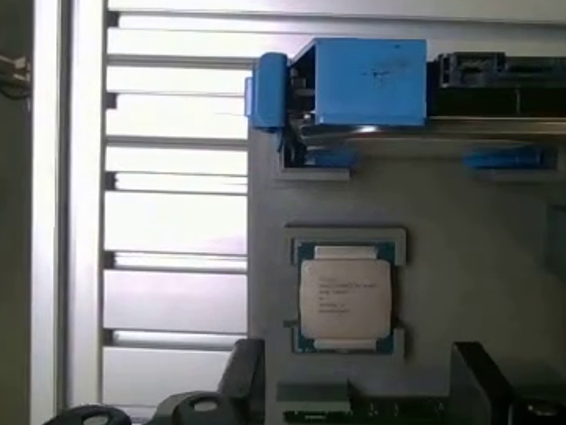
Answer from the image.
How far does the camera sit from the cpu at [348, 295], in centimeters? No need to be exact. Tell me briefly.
From the lens, the cpu at [348, 295] is about 29 centimeters away.

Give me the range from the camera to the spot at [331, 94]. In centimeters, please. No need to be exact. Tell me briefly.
The depth of the spot at [331, 94] is 14 centimeters.

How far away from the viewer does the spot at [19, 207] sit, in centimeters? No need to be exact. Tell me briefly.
In camera coordinates, the spot at [19, 207] has a depth of 116 centimeters.

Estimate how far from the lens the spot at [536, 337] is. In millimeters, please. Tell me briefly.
Seen from the camera, the spot at [536, 337] lies at a depth of 297 millimeters.

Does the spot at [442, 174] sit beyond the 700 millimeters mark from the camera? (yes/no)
No

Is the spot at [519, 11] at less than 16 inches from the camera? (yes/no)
Yes

